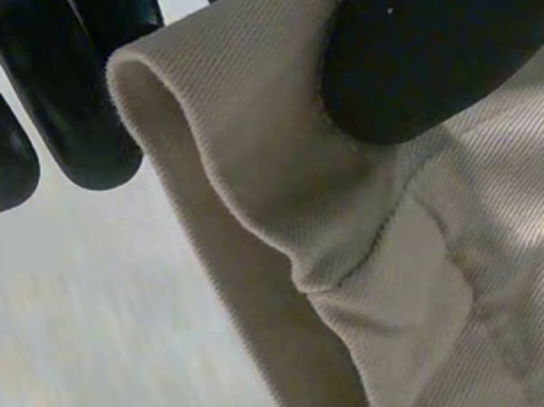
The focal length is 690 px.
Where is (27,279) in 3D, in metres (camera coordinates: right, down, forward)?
(-0.208, 0.065, 0.568)

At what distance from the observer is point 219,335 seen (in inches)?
22.39

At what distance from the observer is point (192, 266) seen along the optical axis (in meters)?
0.584

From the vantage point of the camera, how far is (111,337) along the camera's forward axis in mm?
560

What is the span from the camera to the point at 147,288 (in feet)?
1.886

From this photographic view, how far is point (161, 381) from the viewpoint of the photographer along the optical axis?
1.812 feet

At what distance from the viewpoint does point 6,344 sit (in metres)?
0.550

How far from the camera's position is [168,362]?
55.8cm

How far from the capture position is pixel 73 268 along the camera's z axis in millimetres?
574

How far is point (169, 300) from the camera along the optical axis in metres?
0.573
